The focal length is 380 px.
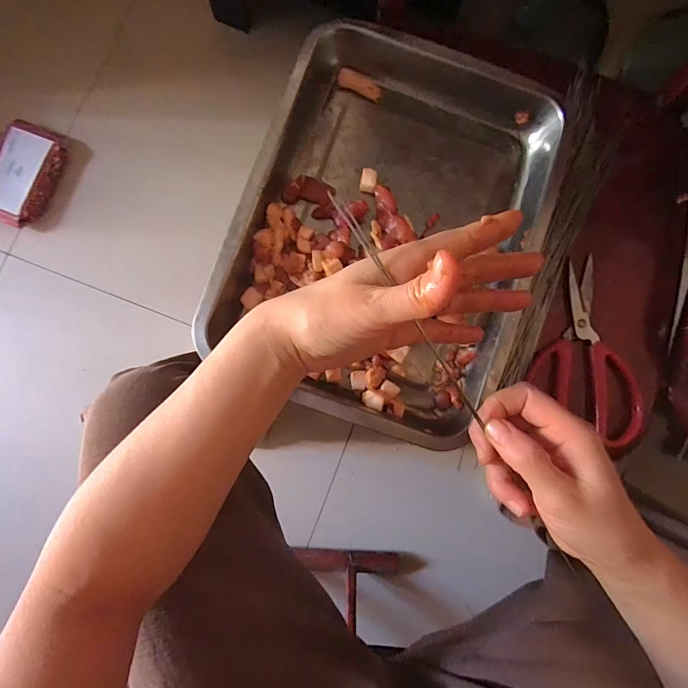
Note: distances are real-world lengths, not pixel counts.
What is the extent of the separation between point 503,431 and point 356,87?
0.35 metres

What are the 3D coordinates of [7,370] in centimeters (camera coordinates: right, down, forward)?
(-73.3, 5.7, 83.1)

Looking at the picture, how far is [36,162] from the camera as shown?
32.44 inches

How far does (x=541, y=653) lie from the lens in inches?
14.26

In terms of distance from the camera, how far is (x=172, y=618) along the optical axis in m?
0.30

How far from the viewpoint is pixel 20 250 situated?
0.83 m

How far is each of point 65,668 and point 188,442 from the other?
4.66 inches

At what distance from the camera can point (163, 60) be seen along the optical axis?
0.97 m

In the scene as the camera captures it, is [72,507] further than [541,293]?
No

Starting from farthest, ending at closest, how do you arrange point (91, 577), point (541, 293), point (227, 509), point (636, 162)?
1. point (636, 162)
2. point (541, 293)
3. point (227, 509)
4. point (91, 577)

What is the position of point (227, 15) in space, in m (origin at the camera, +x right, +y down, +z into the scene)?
(-0.255, -0.720, 0.837)

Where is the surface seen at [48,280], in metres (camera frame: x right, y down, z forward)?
(-0.676, -0.145, 0.872)

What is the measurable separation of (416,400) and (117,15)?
1.20 meters

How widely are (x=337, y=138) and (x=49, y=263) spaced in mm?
824

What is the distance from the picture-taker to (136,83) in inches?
37.62

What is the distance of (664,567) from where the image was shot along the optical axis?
0.729 feet

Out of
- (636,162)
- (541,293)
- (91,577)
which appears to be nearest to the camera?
(91,577)

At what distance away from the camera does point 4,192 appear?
2.671 feet

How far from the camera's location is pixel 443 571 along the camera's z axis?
742 mm

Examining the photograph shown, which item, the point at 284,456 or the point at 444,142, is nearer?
the point at 444,142

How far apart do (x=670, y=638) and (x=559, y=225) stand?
0.33 m

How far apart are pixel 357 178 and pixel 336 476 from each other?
60.0 cm

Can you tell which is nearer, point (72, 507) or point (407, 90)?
point (72, 507)
